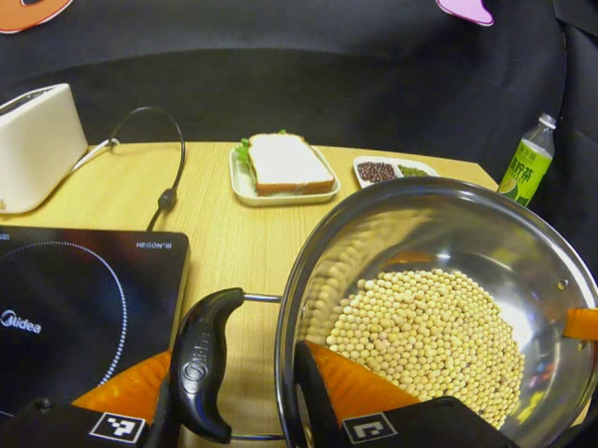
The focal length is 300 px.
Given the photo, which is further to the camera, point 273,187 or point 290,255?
point 273,187

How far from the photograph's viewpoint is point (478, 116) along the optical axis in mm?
561

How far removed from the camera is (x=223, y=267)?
277 millimetres

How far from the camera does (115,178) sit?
373mm

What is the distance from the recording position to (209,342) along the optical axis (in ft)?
0.34

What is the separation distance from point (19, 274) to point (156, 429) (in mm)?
229

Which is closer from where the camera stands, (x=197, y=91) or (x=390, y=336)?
(x=390, y=336)

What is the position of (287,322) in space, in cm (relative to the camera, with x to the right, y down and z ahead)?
(-0.4, 4.7, 11.8)

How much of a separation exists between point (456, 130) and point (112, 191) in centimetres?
71.1

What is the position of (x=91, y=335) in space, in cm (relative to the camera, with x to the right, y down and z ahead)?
(-13.8, 9.0, 15.2)

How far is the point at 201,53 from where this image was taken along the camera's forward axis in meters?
0.43

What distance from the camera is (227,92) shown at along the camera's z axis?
0.49 m

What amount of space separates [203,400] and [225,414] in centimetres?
11.7

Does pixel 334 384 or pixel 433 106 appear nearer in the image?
pixel 334 384

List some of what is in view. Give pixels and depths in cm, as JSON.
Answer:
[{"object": "induction cooktop", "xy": [54, 328], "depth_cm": 14.5}, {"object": "bench", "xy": [229, 227], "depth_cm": 32.2}]

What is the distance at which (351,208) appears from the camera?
0.17m

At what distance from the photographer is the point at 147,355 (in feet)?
0.51

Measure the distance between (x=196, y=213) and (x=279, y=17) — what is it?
16.70 inches
